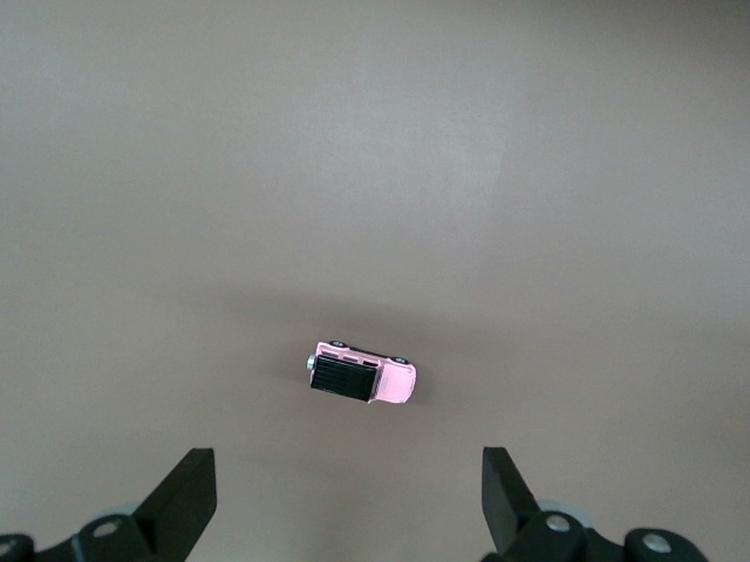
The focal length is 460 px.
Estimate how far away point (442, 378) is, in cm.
57.8
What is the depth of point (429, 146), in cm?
53.5
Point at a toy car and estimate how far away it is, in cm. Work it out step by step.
Location: (342, 369)
Endpoints: (309, 360), (412, 386)
Apparent span = sqrt((412 - 309)^2 + (386 - 360)^2) = 106 px
Real span ≈ 12.8 cm
Distance = focal length * real span / apparent span = 460 * 12.8 / 106 = 55.5 cm
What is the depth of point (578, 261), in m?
0.55
